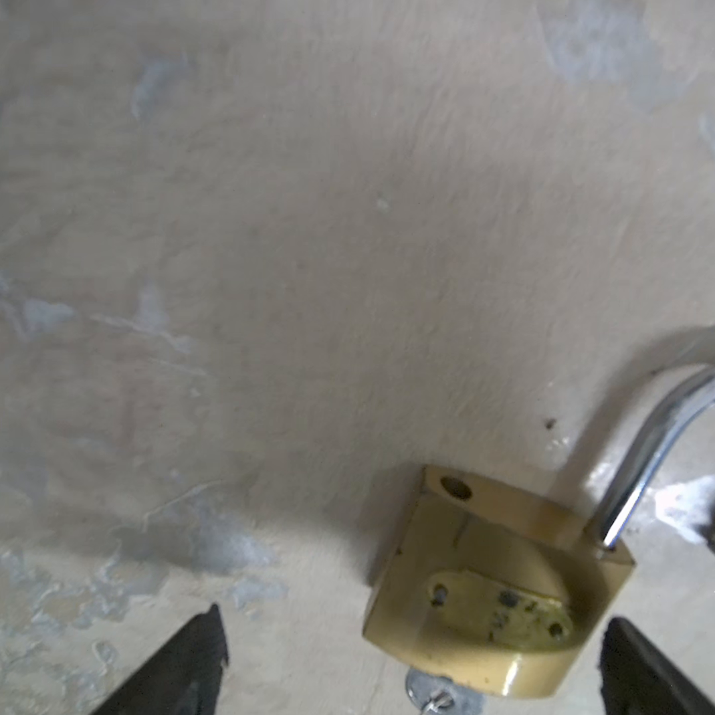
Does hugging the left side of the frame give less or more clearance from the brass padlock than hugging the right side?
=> more
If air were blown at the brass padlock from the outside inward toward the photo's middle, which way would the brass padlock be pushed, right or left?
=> left
